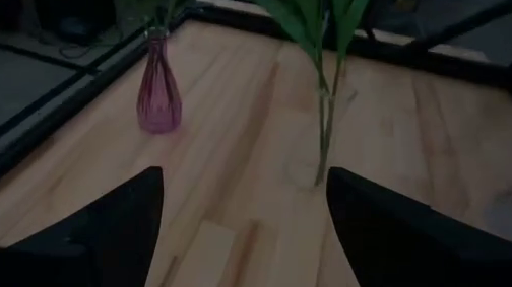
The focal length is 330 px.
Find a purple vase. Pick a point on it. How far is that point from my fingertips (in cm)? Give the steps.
Where the fingertips would meet: pixel (249, 185), depth ≈ 11.0 cm
Purple vase: pixel (157, 95), depth ≈ 47.5 cm
Forward = object depth - fingertip depth = 47.5 - 11.0 = 36.5 cm
Right of the fingertips ≈ -9.7 cm
Down from the fingertips ≈ -6.5 cm
Distance = sqrt(forward^2 + right^2 + down^2) = sqrt(36.5^2 + (-9.7)^2 + (-6.5)^2) = 38.3 cm
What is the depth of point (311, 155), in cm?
48.6
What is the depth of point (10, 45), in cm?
238.0
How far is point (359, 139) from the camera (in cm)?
52.2
